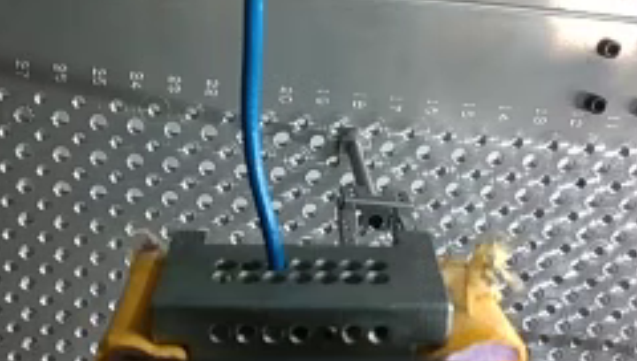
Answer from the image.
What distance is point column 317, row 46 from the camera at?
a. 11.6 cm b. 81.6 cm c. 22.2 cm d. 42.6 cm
d. 42.6 cm
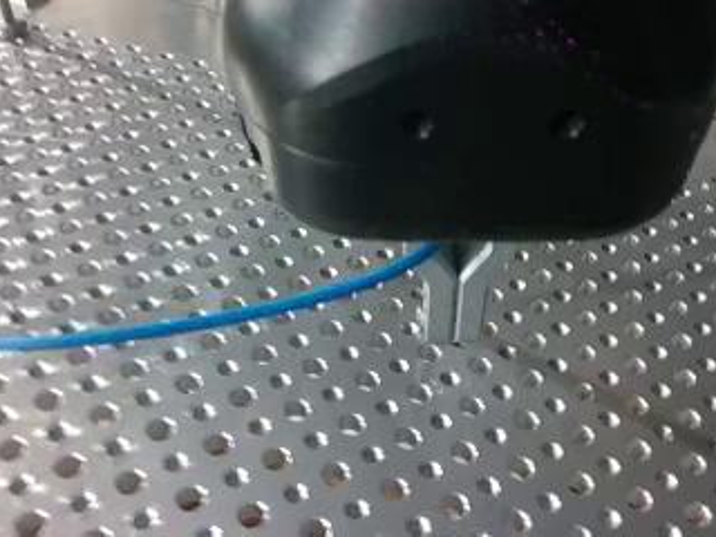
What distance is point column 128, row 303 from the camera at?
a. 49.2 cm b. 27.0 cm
b. 27.0 cm
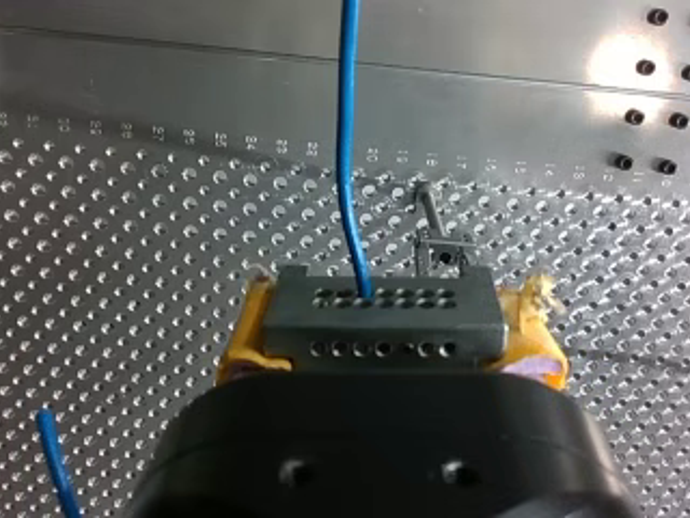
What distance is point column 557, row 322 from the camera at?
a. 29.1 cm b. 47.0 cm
b. 47.0 cm
